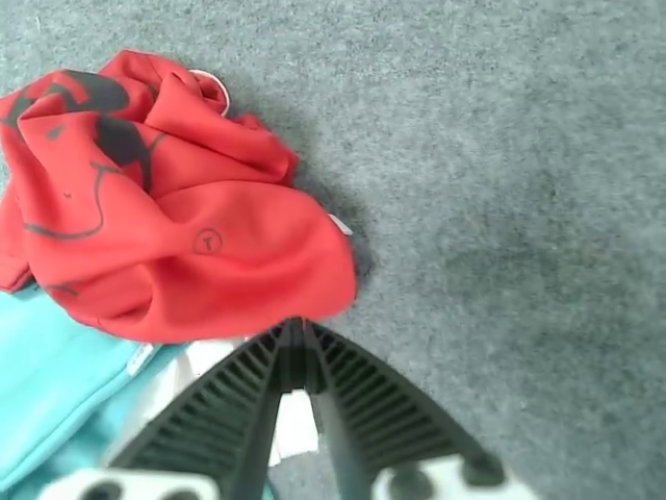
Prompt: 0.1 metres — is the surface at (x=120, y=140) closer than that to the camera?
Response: nope

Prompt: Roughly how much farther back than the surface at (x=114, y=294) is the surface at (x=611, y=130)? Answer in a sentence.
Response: It's 0.049 metres deeper.

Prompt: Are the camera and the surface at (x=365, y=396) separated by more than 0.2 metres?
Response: nope

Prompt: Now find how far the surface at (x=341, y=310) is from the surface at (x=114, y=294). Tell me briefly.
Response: Roughly 0.100 metres.

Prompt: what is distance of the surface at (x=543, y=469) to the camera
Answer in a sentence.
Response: Its depth is about 0.216 metres.

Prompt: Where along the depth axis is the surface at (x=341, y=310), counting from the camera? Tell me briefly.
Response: Depth: 0.227 metres.

